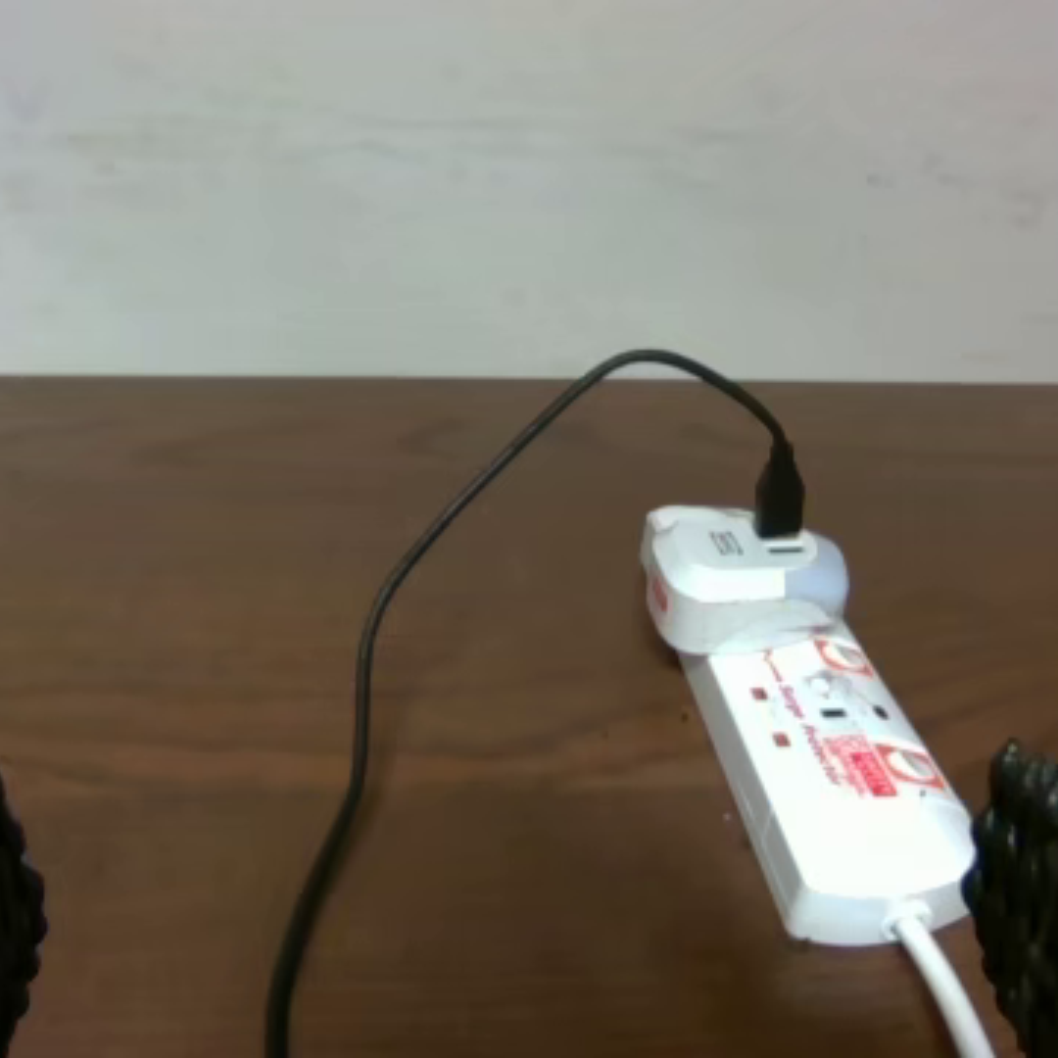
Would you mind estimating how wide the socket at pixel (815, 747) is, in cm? 6.7 centimeters
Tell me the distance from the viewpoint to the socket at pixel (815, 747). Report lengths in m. 0.311 meters
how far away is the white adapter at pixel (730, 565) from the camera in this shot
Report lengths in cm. 34.4 centimeters
